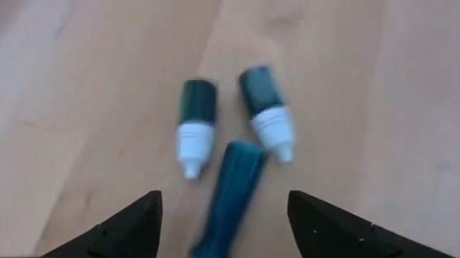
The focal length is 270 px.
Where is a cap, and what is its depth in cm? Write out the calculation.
Pixel: (200, 91)
Endpoints: (181, 101), (216, 102)
Size in pixels = sqrt((216 - 181)**2 + (102 - 101)**2) = 35 px
True size ~ 1.7 cm
Distance from the camera = focal length * true size / size in pixels = 270 * 1.7 / 35 = 13.1 cm
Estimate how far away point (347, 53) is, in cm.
15.1
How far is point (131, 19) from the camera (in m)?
0.17
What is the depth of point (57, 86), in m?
0.16
